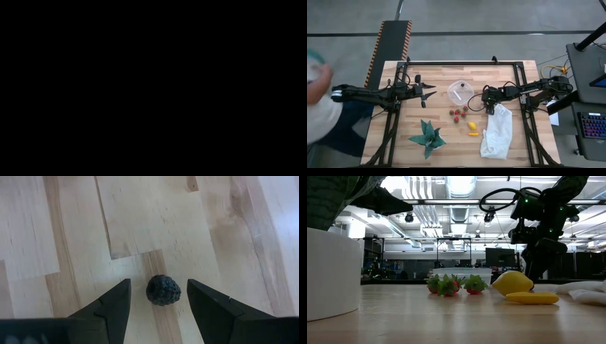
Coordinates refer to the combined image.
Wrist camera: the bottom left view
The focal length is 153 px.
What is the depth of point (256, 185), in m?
0.135
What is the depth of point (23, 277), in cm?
12.5
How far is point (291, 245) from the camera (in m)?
0.133
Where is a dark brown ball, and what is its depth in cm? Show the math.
Location: (163, 290)
Edges: (146, 290), (180, 290)
Size in pixels = 180 - 146 = 34 px
True size: about 2.6 cm
Distance from the camera = focal length * true size / size in pixels = 153 * 2.6 / 34 = 11.7 cm
